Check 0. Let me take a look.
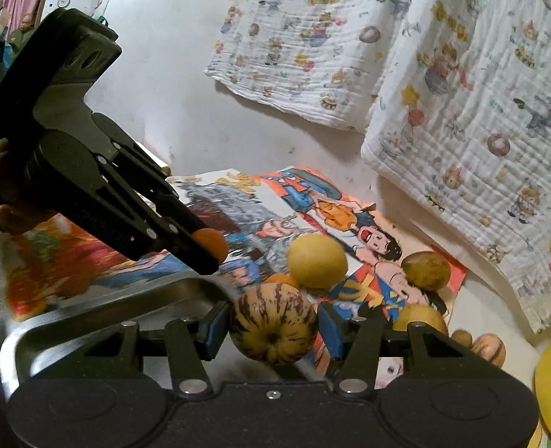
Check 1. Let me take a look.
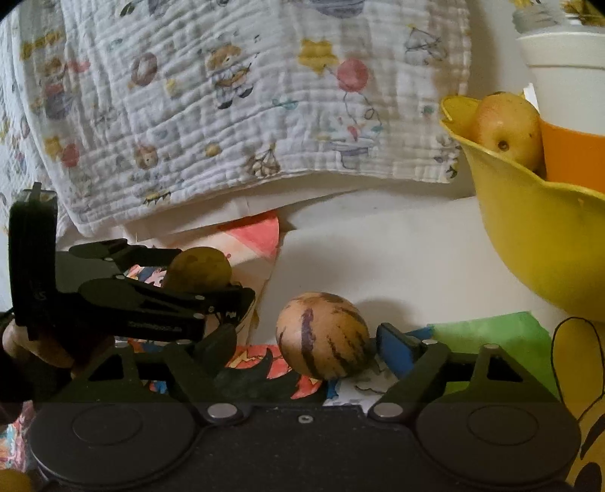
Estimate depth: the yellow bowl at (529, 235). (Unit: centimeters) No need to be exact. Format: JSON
{"estimate_cm": 10}
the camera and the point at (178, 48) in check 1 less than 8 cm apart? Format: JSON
{"estimate": false}
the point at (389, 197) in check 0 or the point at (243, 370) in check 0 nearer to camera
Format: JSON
{"estimate": "point at (243, 370) in check 0"}
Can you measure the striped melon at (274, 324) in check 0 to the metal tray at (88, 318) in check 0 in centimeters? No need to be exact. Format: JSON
{"estimate_cm": 15}
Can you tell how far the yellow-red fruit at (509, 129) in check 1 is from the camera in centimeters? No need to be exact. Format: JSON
{"estimate_cm": 12}
